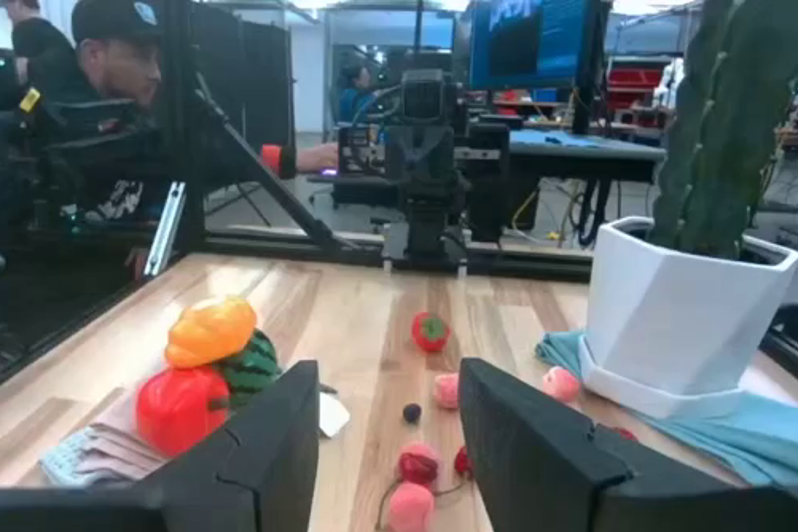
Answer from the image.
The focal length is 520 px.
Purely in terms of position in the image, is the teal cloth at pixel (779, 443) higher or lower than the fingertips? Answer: lower
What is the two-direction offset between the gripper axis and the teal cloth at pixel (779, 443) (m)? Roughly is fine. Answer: 0.30 meters right, then 0.18 meters down
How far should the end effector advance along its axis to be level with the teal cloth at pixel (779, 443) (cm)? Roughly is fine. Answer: 21 centimeters
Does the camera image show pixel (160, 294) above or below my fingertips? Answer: above
